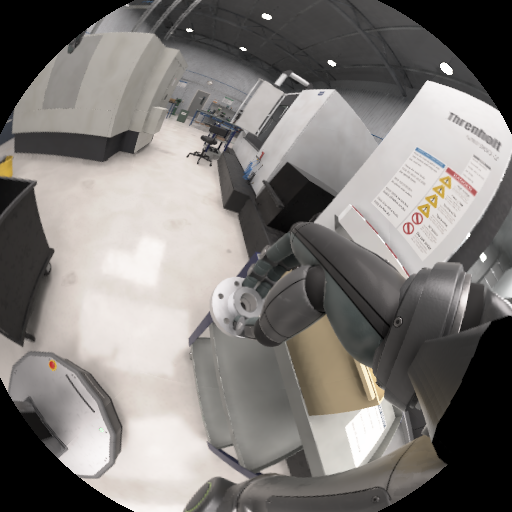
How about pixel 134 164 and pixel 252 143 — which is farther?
pixel 252 143

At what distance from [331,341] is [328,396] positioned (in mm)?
100

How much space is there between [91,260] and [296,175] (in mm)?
1884

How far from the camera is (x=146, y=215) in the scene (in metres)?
1.370

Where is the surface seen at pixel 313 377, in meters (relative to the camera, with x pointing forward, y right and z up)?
(0.230, 0.099, -0.208)

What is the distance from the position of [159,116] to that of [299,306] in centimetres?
306.2

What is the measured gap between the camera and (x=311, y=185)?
139.8 cm

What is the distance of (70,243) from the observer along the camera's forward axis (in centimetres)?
73.3

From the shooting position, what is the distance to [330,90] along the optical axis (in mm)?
1154

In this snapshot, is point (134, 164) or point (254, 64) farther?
point (254, 64)

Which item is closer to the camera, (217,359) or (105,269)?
(217,359)

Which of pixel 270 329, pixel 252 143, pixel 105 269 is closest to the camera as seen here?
pixel 270 329

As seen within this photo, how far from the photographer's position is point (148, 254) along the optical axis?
1143 millimetres

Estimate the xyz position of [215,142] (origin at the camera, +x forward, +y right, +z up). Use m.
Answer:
(2.700, -0.773, 2.165)

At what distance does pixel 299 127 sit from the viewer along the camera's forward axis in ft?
5.099

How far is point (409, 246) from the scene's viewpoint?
1.651ft

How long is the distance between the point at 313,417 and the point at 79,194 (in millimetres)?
2240

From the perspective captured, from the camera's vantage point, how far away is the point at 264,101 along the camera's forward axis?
166.5cm

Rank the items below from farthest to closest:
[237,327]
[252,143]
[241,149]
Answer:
[241,149], [252,143], [237,327]

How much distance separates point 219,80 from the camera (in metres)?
6.053

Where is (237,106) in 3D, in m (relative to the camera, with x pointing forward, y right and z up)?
(7.677, -1.144, 9.248)

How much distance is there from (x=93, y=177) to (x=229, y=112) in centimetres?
1039.5

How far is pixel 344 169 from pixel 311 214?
1.099 m
